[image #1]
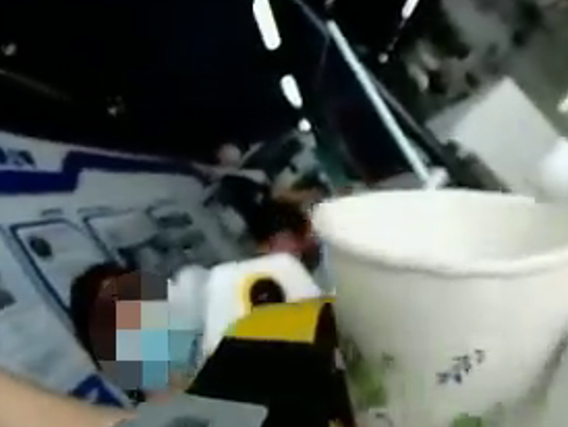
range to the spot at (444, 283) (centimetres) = 8
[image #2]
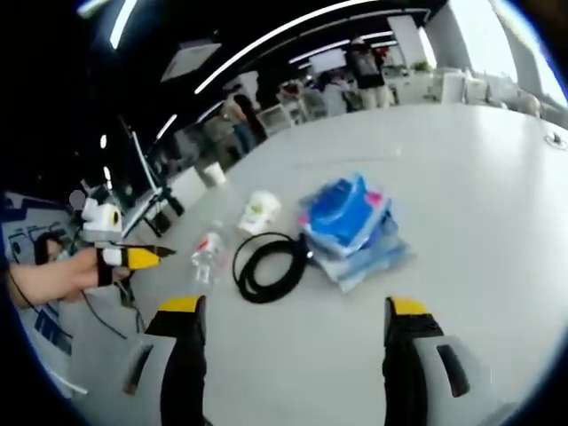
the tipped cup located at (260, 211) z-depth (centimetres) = 32
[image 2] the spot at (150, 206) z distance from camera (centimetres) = 51
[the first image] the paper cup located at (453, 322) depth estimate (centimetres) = 8
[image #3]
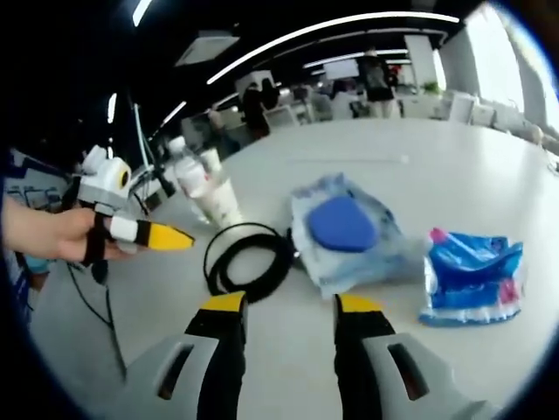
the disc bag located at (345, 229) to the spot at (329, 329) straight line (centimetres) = 12
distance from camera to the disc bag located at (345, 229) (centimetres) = 21
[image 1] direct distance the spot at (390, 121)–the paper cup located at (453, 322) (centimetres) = 49
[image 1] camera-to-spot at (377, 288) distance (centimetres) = 9
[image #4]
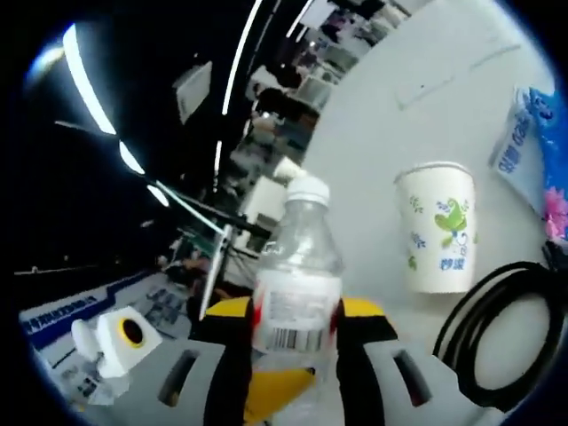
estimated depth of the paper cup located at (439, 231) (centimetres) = 9
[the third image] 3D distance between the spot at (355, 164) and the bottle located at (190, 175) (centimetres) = 34
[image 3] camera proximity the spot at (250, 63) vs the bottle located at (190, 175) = bottle located at (190, 175)
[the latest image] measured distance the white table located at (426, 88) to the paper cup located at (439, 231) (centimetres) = 27
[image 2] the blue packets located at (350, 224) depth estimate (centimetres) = 25
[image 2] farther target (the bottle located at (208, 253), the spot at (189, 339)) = bottle located at (208, 253)
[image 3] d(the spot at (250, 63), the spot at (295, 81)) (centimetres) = 131
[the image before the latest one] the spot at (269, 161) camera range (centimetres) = 57
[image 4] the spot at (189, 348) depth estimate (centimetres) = 5
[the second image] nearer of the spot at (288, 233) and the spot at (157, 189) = spot at (288, 233)
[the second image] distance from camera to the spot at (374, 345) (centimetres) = 14
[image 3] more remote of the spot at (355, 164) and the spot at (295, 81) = spot at (295, 81)
